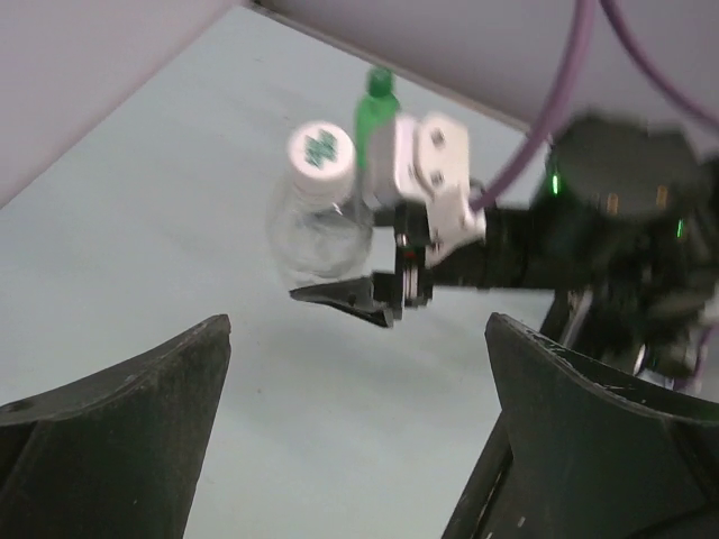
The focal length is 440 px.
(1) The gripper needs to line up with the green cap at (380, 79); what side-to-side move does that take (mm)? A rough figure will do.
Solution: 22 millimeters right
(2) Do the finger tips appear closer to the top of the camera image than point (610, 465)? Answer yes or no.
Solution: Yes
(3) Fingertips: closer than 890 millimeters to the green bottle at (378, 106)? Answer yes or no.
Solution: Yes
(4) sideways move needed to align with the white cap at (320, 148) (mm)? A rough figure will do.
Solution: 16 millimeters left
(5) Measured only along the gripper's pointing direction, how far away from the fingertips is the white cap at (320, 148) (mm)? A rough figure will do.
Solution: Roughly 77 millimeters
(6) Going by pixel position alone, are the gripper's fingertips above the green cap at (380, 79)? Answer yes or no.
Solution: No
